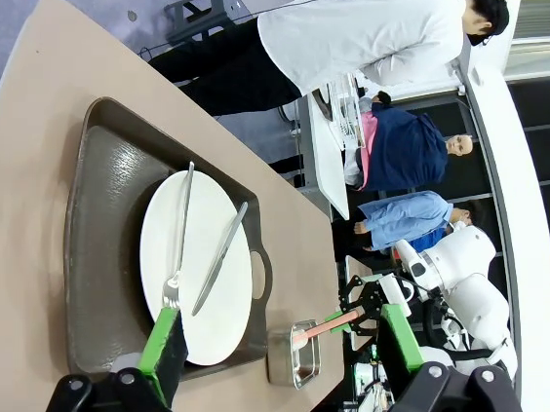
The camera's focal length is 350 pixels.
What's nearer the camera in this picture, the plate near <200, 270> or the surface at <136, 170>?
The surface at <136, 170> is nearer the lens.
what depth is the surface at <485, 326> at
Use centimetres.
54.2 cm from the camera.
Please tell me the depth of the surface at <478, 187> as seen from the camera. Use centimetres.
About 402.4 cm from the camera.
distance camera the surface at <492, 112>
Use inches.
Around 154.2 in.
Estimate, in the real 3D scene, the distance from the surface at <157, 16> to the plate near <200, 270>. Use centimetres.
Just about 195.3 cm.
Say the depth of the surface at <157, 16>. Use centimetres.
184.2 cm or so.
